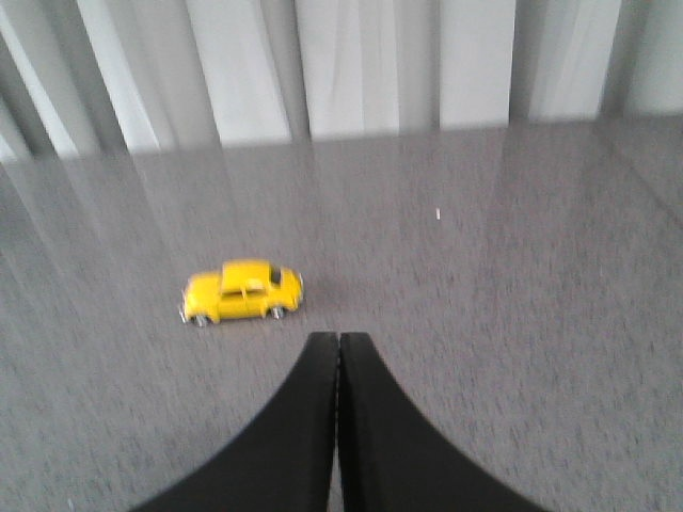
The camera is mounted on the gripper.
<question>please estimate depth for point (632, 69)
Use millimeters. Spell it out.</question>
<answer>Seven hundred nine millimetres</answer>
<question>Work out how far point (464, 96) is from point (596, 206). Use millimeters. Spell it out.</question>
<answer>Two hundred thirty-four millimetres</answer>
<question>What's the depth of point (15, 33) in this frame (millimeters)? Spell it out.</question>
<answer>Six hundred sixty-one millimetres</answer>
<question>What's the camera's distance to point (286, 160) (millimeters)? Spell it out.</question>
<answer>Seven hundred two millimetres</answer>
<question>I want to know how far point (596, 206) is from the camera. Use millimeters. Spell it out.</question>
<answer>Five hundred sixty-nine millimetres</answer>
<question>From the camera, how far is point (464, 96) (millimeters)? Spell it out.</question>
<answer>Seven hundred five millimetres</answer>
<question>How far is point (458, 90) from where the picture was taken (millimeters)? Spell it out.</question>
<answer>Seven hundred millimetres</answer>
